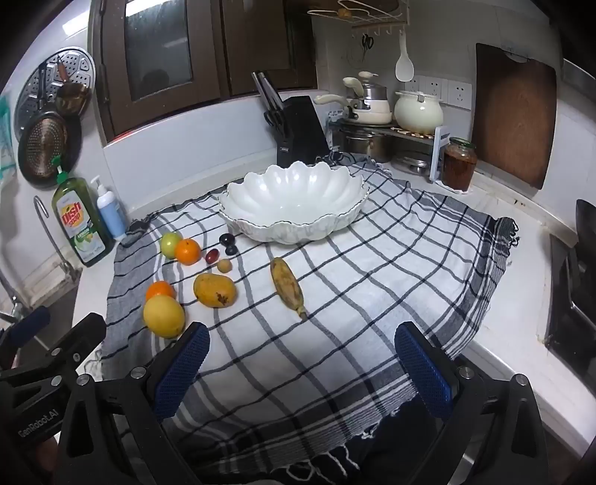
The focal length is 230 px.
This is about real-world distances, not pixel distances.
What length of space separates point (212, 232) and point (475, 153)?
0.769 meters

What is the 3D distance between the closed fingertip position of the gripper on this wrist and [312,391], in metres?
0.144

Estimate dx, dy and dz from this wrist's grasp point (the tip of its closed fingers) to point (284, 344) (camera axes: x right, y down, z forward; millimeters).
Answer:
(-20, 65, 124)

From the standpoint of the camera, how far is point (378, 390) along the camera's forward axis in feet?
0.776

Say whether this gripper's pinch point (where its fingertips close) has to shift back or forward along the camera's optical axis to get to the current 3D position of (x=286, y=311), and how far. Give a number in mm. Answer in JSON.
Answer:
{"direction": "forward", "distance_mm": 159}

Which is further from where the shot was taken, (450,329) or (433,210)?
(433,210)

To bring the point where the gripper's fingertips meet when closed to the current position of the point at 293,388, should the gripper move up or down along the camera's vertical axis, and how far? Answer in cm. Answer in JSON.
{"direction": "down", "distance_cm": 10.6}

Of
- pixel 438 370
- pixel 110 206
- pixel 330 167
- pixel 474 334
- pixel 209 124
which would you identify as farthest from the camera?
pixel 330 167

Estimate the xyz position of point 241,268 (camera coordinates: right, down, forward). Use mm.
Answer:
(-95, 18, 359)

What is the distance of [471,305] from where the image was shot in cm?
25.1

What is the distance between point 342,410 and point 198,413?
0.533ft

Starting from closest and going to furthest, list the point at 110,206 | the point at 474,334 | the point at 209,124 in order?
the point at 474,334
the point at 110,206
the point at 209,124

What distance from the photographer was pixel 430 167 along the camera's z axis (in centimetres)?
56.6

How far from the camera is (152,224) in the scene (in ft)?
1.691

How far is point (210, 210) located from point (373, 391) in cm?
50.5

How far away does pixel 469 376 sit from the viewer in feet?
0.186

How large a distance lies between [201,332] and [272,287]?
8.99 inches

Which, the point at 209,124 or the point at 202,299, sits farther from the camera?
the point at 209,124

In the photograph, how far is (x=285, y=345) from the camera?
0.252 metres

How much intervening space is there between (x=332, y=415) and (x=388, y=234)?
12.29 inches

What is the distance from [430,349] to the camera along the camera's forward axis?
2.93 inches

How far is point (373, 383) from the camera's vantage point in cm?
23.7

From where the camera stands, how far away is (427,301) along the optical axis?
278 millimetres

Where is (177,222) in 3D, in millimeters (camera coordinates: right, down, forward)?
(-302, -83, 499)

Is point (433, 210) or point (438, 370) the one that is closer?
point (438, 370)

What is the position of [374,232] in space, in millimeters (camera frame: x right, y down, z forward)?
(134, -43, 403)

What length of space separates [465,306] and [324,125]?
27.85 inches
